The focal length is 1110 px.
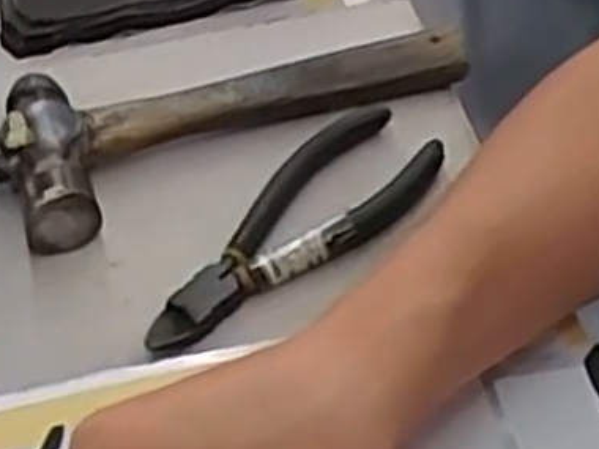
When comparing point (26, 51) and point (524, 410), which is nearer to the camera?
point (524, 410)

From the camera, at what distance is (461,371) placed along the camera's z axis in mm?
355

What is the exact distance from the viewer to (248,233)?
444 mm

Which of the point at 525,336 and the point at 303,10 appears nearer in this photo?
the point at 525,336

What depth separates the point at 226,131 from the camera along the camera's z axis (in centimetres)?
48.9

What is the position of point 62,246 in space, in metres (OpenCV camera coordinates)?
(-0.097, 0.009, 0.452)

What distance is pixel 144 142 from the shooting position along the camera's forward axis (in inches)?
18.85

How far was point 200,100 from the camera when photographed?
0.485m

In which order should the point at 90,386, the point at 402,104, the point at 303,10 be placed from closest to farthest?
1. the point at 90,386
2. the point at 402,104
3. the point at 303,10

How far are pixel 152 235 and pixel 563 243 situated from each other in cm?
17.2

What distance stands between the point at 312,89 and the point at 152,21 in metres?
0.102

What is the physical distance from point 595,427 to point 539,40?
4.381 ft

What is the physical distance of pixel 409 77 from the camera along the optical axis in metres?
0.496

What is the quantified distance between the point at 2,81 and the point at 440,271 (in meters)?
0.273

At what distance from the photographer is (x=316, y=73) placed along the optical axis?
491mm

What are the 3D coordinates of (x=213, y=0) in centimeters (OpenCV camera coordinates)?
(-4.2, -11.0, 54.2)

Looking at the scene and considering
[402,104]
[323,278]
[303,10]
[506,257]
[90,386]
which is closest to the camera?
[506,257]

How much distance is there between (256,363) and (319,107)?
0.195 m

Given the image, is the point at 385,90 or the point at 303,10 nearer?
the point at 385,90

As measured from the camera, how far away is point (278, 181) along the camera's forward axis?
456 mm

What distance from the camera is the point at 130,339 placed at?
0.427 metres

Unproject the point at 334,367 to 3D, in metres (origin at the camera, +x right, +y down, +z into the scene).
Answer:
(0.010, 0.040, 0.316)

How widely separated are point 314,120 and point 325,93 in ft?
0.046
